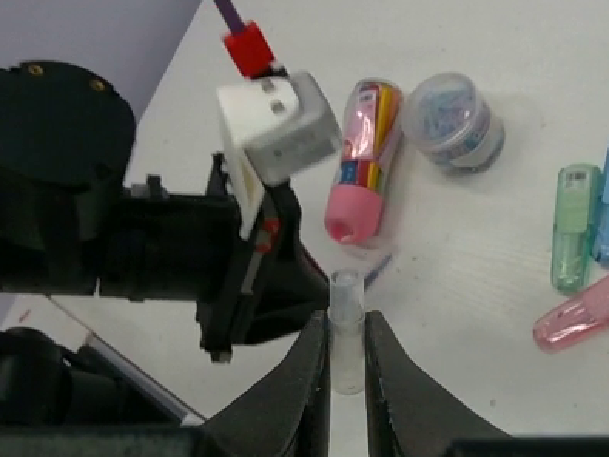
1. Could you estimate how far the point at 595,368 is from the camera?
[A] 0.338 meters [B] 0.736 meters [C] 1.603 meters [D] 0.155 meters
[A]
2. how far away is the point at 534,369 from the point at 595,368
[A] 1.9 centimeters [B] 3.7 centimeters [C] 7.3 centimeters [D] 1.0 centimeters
[B]
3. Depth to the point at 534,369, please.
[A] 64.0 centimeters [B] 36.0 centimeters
[B]
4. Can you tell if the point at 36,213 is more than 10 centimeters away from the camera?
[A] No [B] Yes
[B]
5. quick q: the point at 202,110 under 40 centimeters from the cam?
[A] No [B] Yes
[A]
